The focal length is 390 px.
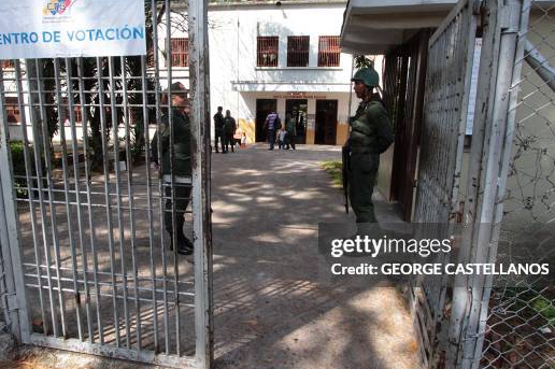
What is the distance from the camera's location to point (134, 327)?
292 cm

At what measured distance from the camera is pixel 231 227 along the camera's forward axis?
17.7ft

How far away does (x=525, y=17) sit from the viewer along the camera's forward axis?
178 cm

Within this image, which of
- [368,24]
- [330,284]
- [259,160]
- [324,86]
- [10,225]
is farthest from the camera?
[324,86]

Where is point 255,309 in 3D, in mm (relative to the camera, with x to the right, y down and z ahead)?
(-188, 1049, 3255)

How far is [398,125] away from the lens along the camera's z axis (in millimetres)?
6512

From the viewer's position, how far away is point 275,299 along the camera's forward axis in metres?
3.43

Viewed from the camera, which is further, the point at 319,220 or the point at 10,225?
the point at 319,220

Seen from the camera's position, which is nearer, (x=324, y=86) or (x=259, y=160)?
(x=259, y=160)

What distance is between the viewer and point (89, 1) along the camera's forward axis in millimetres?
2046

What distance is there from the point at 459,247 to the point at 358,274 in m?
2.00

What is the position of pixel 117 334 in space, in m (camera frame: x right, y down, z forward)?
(-1.02, 0.95, 2.43)

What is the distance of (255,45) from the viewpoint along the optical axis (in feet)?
64.5

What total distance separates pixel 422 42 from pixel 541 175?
2.16 meters

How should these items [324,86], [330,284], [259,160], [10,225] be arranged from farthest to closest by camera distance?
[324,86], [259,160], [330,284], [10,225]

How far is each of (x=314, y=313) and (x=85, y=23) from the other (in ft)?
8.68

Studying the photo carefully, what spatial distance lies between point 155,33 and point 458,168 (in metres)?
1.80

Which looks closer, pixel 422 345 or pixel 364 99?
pixel 422 345

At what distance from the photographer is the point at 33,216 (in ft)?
8.05

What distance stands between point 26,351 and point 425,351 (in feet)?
8.83

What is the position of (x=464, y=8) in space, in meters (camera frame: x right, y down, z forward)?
(1.00, -0.95, 2.13)

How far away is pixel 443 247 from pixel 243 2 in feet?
64.2

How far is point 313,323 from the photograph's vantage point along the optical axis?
10.1 feet
